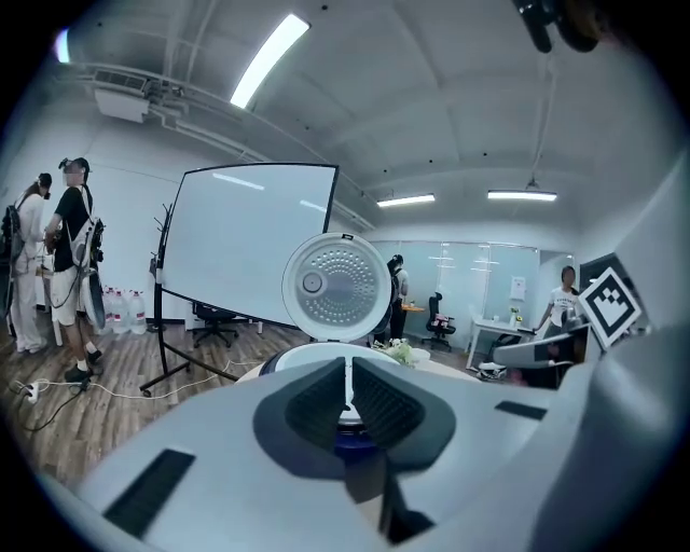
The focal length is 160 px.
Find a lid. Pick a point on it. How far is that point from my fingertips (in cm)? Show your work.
Where the fingertips would meet: at (356, 352), depth ≈ 11.0 cm
Lid: at (336, 287), depth ≈ 39.3 cm
Forward = object depth - fingertip depth = 39.3 - 11.0 = 28.3 cm
Right of the fingertips ≈ -2.8 cm
Down from the fingertips ≈ -3.2 cm
Total distance = sqrt(forward^2 + right^2 + down^2) = sqrt(28.3^2 + (-2.8)^2 + (-3.2)^2) = 28.6 cm
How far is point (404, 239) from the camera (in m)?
4.131
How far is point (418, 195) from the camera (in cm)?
271.4
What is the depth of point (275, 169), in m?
0.780
